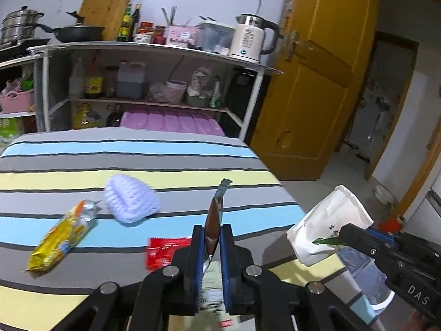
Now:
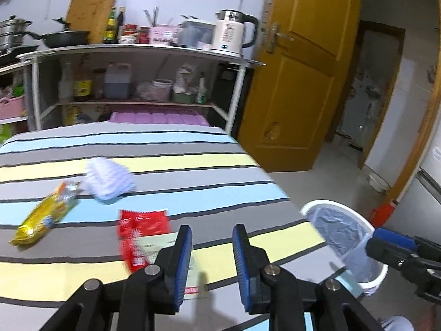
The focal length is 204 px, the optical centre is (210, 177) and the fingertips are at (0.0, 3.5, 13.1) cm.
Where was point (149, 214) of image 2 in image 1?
[178, 241]
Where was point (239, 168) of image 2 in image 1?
[264, 187]
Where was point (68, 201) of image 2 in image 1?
[87, 223]
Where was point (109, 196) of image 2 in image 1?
[133, 219]
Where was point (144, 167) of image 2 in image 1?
[166, 184]
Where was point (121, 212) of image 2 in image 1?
[150, 240]
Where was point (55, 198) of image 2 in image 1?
[72, 220]
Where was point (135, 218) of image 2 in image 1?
[163, 246]
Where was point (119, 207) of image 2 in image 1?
[144, 231]
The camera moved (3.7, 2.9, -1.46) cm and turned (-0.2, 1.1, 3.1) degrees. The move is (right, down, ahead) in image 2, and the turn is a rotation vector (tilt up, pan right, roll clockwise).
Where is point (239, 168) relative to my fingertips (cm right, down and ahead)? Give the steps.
Same point in image 1: (264, 187)
Lens distortion: small
Without the rotation = (264, 187) rotated by (0.2, -1.1, -3.1) degrees = (260, 183)
Disparity in x = 260 − 239 = 21 px
Pixels from centre = 260 − 210 = 50 px
Depth = (focal length × move right − pixels from centre × move ahead) ÷ disparity = (204 × 3.7 − 50 × (-1.46)) ÷ 21 = (754.8 − (-73)) ÷ 21 = 827.8 ÷ 21 = 39.4 cm
Right of the camera ≈ 5.6 cm
Down from the camera ≈ -1.9 cm
From the fingertips = (right, down, depth) − fingertips = (5.6, -1.9, 39.4) − (0.0, 3.5, 13.1) = (5.6, -5.4, 26.3) cm
Is that point where the fingertips would close? no
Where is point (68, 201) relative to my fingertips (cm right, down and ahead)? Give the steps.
Same point in image 1: (87, 223)
Lens distortion: too large to triangulate
Depth ≈ 20.6 cm
Right of the camera ≈ -17.6 cm
Down from the camera ≈ 2.9 cm
From the fingertips = (right, down, depth) − fingertips = (-17.6, 2.9, 20.6) − (0.0, 3.5, 13.1) = (-17.6, -0.6, 7.5) cm
Is that point where the fingertips would close? no
